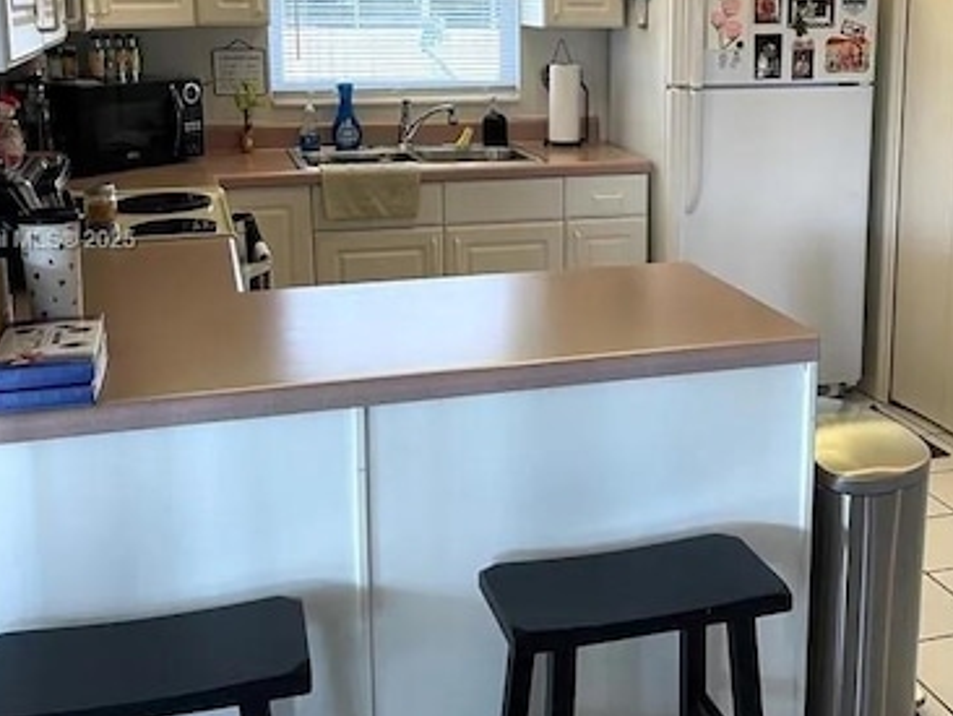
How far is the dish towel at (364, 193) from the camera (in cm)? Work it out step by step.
Endpoints: (320, 193), (420, 193)
Actual size ≈ 31.9 cm
Apparent size = 420 - 320 = 100 px
Focal length ≈ 1210 px
Depth = focal length · actual size / apparent size = 1210 · 31.9 / 100 = 386.0 cm
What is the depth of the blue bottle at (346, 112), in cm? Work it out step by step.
Endpoints: (347, 82), (347, 151)
Actual size ≈ 24.7 cm
Apparent size = 151 - 82 = 69 px
Depth = focal length · actual size / apparent size = 1210 · 24.7 / 69 = 433.1 cm
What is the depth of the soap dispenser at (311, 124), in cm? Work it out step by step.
Endpoints: (309, 102), (309, 153)
Actual size ≈ 18.2 cm
Apparent size = 153 - 102 = 51 px
Depth = focal length · actual size / apparent size = 1210 · 18.2 / 51 = 431.8 cm
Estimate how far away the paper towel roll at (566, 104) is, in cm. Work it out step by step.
Endpoints: (566, 63), (566, 146)
Actual size ≈ 30.7 cm
Apparent size = 146 - 63 = 83 px
Depth = focal length · actual size / apparent size = 1210 · 30.7 / 83 = 447.6 cm
